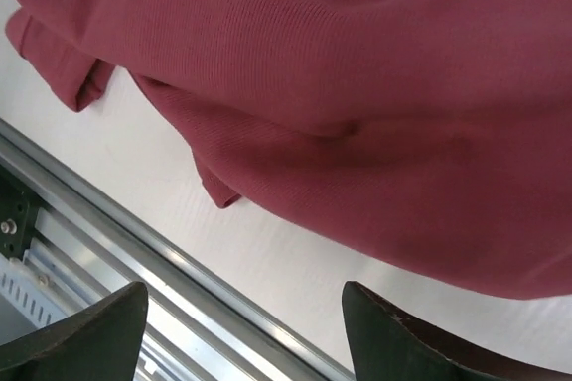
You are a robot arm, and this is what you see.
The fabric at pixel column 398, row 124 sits 9 centimetres from the gripper's fingertips.
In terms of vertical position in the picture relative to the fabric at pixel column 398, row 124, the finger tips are further down.
